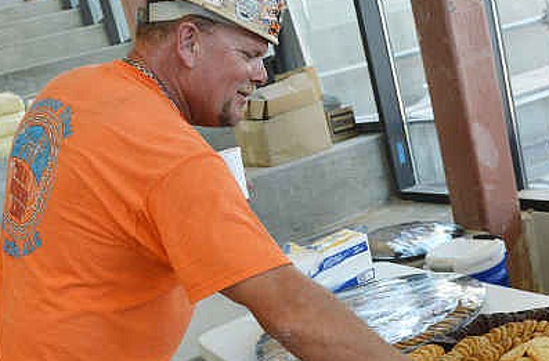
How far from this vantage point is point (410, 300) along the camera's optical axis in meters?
1.44

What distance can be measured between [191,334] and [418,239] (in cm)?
87

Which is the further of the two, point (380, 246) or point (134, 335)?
point (380, 246)

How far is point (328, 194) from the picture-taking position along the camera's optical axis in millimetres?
3357

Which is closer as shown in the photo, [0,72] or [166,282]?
[166,282]

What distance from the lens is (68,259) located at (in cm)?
103

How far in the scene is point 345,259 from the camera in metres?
1.62

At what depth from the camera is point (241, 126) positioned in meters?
3.53

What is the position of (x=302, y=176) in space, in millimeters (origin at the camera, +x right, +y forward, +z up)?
(130, 3284, 18)

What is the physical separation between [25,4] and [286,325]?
610 cm

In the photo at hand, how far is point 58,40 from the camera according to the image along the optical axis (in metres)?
5.43

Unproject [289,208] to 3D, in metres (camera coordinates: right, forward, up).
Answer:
(0.07, 3.26, -0.13)

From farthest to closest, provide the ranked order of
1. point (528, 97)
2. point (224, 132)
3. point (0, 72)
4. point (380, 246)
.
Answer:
point (0, 72) > point (224, 132) > point (528, 97) > point (380, 246)

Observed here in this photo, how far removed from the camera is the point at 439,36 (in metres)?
2.53

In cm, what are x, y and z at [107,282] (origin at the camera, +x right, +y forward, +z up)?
(-25, 105, -15)

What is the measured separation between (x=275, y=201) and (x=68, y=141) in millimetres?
2245

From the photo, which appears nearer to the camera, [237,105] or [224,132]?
[237,105]

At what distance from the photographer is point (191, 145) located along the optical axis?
2.98 ft

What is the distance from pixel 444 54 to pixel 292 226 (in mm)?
1124

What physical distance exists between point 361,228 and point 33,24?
3826 millimetres

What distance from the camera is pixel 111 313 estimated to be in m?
1.07

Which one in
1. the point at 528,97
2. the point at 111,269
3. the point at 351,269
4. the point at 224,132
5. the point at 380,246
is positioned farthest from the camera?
the point at 224,132

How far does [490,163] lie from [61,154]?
6.33ft
